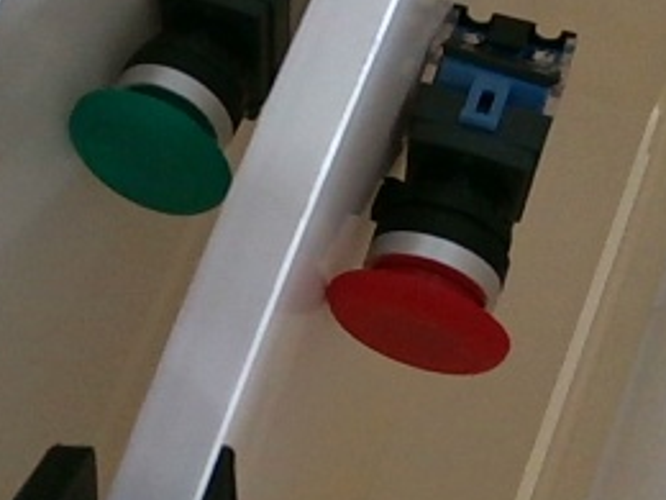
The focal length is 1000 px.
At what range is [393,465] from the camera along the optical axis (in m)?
0.376

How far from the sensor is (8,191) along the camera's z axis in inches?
7.20

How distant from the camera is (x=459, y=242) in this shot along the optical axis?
19.7 centimetres

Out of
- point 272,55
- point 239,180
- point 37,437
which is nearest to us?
point 239,180

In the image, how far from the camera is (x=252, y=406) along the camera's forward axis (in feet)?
0.507

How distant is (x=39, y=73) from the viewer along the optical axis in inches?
6.94

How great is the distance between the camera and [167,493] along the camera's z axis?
0.140 meters

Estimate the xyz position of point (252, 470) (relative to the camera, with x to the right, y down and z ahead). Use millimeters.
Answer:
(-14, 37, 176)

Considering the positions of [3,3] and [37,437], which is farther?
[37,437]

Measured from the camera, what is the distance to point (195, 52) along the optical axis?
201mm

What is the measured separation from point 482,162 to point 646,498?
70 millimetres

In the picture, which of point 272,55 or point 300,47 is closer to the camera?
point 300,47

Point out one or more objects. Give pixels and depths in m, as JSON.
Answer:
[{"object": "button", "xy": [441, 232], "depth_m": 0.197}]

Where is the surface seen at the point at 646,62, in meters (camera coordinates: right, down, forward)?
(0.107, -0.065, 0.354)

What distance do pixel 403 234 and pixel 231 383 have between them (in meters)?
0.064

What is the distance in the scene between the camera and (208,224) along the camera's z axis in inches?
10.86

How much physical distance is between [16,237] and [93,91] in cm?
3.3

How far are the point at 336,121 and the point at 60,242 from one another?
3.44 inches
